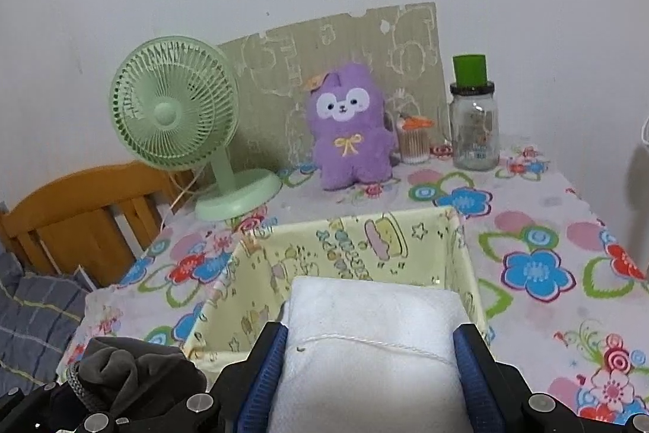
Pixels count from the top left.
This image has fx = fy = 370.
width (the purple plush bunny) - 4.9 inches
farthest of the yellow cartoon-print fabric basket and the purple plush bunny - the purple plush bunny
